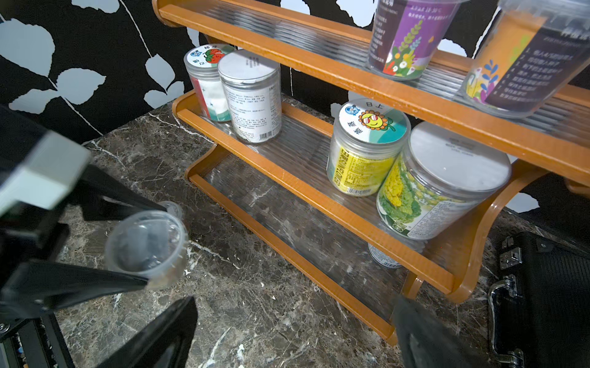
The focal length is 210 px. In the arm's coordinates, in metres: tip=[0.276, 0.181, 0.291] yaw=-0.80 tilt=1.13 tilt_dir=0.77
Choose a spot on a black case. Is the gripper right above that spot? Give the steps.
Black case: pixel (533, 343)
Where the gripper would land: (294, 346)
Offset right in the picture ≈ 0.317 m
Offset up in the picture ≈ 0.002 m
Picture right, in the arm's axes = (cos(yaw), sin(yaw)) = (cos(-0.80), sin(-0.80)) = (0.697, -0.717)
Picture up, in the arm's axes = (-sin(yaw), cos(yaw)) = (0.717, 0.697)
Move = offset right · picture right + offset up · picture up = 0.317 · (0.697, -0.717) + 0.002 · (0.717, 0.697) = (0.222, -0.226) m
Target = tip + move = (0.276, 0.181) + (0.222, -0.226) = (0.498, -0.045) m
Length of the move = √(0.222² + (-0.226)²) = 0.317 m
Lined up (within 0.02 m)? 0.317 ≥ 0.02, so no
